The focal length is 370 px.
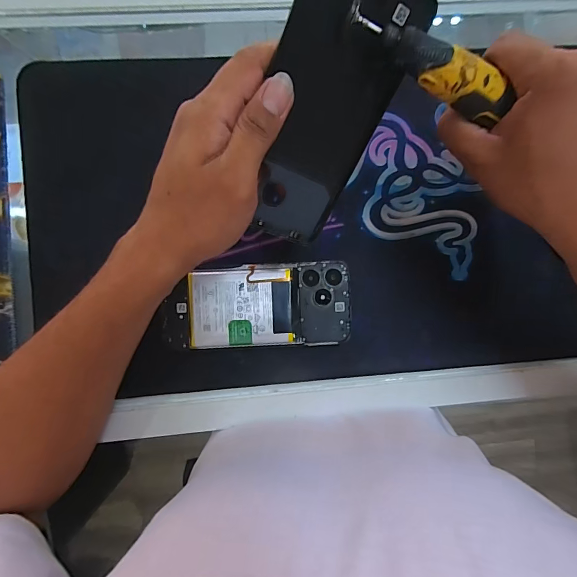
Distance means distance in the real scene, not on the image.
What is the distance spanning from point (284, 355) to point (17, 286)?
9.35 inches

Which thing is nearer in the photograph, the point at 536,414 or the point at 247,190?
the point at 247,190

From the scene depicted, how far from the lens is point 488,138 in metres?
0.217

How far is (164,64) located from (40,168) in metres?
0.148

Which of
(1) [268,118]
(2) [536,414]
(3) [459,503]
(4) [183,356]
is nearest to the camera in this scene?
(3) [459,503]

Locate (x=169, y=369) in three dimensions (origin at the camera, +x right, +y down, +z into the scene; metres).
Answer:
(-0.101, 0.071, 0.318)

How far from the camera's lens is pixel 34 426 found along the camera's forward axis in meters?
0.245

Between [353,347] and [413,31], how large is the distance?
0.748 ft

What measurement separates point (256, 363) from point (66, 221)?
21.2cm

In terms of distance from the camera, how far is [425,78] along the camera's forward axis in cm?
21.3

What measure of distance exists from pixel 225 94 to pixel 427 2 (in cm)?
12.6

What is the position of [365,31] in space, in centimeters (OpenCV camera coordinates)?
(4.4, -14.1, 20.8)

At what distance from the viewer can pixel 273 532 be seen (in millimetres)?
177

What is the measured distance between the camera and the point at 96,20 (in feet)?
1.157

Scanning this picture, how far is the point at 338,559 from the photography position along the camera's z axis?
6.30 inches

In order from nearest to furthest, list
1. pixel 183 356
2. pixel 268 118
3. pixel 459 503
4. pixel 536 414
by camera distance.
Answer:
pixel 459 503 < pixel 268 118 < pixel 183 356 < pixel 536 414

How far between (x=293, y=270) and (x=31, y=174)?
9.51 inches

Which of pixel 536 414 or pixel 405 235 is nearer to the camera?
pixel 405 235

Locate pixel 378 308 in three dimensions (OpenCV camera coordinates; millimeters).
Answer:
(84, 19, 331)

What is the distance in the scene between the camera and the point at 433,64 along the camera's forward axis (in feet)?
0.677

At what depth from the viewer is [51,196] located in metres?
0.338

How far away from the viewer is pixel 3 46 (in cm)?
51.3

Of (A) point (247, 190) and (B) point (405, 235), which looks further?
(B) point (405, 235)
